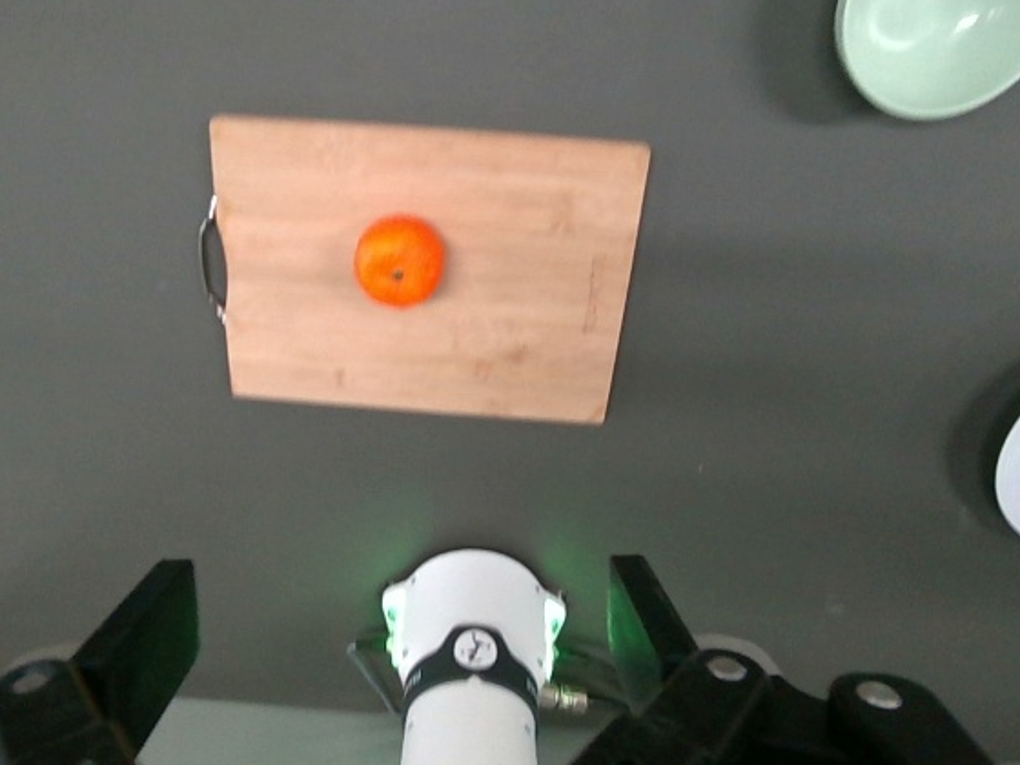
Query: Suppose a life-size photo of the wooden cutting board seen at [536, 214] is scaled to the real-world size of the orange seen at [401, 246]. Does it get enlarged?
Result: no
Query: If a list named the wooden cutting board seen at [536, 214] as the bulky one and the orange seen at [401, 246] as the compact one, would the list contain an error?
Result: no
